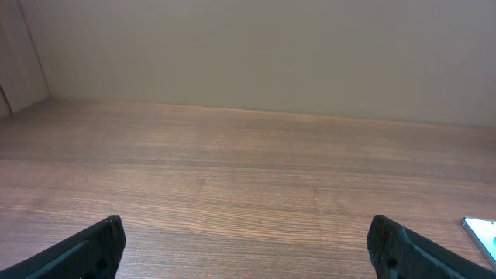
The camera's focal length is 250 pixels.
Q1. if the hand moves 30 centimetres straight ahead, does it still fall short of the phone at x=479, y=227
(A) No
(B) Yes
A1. A

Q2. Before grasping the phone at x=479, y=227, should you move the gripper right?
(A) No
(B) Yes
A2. B

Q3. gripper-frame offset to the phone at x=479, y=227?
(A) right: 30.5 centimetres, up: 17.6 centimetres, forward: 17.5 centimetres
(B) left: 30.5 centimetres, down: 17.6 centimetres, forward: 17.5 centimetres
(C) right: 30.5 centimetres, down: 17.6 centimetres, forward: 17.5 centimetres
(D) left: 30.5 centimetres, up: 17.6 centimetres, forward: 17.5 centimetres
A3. C

